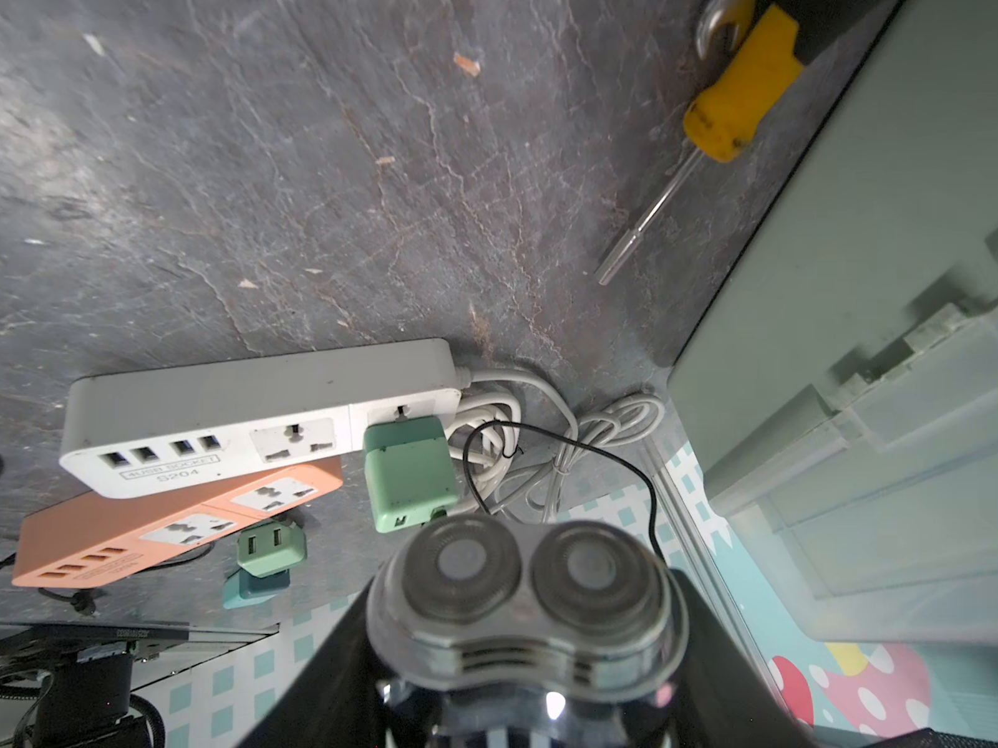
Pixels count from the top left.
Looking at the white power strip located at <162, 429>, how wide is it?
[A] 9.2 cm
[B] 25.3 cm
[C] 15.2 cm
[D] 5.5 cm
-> [D] 5.5 cm
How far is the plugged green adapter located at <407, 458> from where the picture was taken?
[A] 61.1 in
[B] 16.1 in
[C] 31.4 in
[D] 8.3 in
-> [D] 8.3 in
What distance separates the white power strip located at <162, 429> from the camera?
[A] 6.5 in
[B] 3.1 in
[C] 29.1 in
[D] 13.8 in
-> [A] 6.5 in
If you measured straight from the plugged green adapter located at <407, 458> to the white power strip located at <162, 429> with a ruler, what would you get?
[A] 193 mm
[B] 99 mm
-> [B] 99 mm
